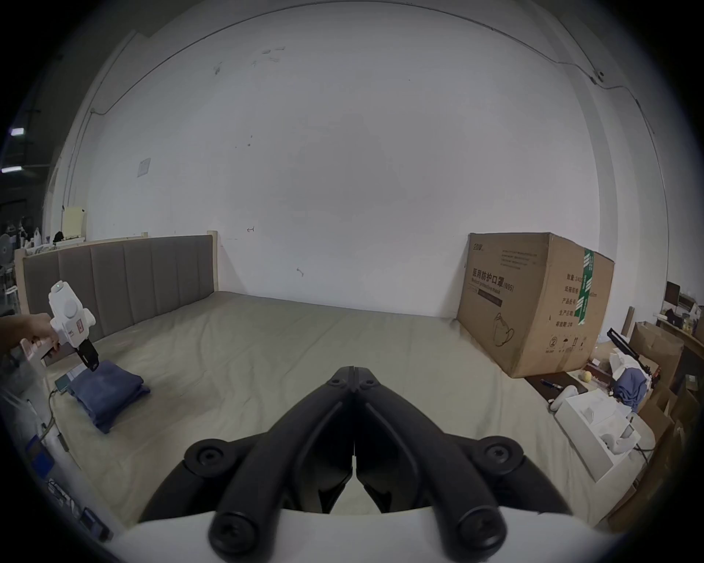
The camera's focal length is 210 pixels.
Which is farther out, point (198, 209) or point (300, 352)?
Answer: point (198, 209)
Compare the depth of point (222, 183) and point (184, 387). Which is farther?
Answer: point (222, 183)
How far away does point (279, 153) sit from the point where this was shot, in metres? Just the number.
Answer: 1.030
